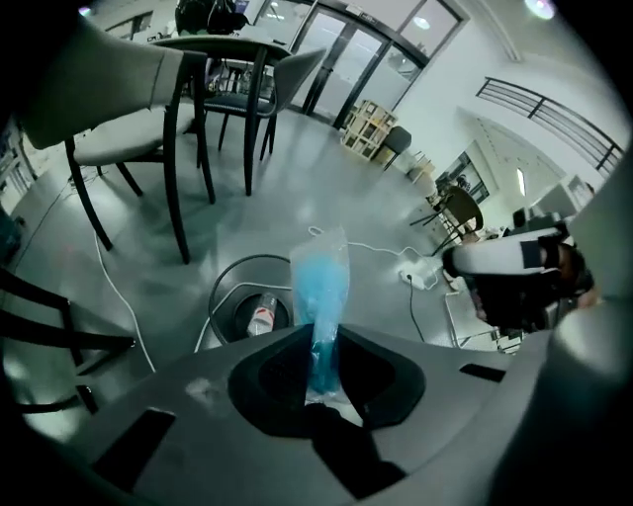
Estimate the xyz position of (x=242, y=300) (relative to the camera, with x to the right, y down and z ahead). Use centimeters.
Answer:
(-27.4, 17.1, 48.9)

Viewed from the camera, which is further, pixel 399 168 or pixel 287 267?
pixel 399 168

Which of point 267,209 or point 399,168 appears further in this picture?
point 399,168

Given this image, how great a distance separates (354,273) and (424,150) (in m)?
4.385

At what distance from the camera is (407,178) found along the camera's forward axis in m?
3.342

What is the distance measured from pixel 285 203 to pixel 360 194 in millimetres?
844

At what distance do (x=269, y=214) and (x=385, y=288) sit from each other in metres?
0.782

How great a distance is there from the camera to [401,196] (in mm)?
2010

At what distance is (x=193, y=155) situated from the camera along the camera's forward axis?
74.7 centimetres

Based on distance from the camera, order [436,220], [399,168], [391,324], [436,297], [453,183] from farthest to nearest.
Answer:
[453,183] → [399,168] → [436,220] → [436,297] → [391,324]

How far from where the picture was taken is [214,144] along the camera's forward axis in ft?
2.904

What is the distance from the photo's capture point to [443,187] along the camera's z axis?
13.403 feet

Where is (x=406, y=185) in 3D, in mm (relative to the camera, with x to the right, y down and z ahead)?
(1825, -1427, 2735)

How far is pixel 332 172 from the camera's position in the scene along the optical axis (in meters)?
1.398

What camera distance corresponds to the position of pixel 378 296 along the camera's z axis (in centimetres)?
78.9

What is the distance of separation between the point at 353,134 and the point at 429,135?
2.487 meters

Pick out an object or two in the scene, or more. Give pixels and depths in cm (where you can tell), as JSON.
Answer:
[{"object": "bin", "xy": [223, 292], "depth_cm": 48.6}, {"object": "long blue plastic bag", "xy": [323, 281]}]

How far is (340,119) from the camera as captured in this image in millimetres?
2804
